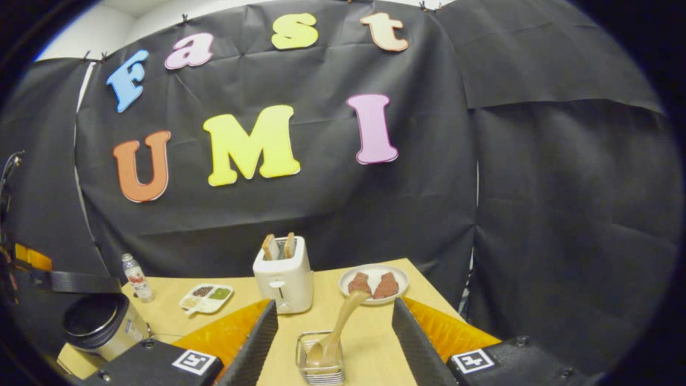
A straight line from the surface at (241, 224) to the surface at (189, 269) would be 34.6 centimeters long.
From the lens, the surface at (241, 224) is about 83.8 centimeters away.
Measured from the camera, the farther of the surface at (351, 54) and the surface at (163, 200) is the surface at (351, 54).
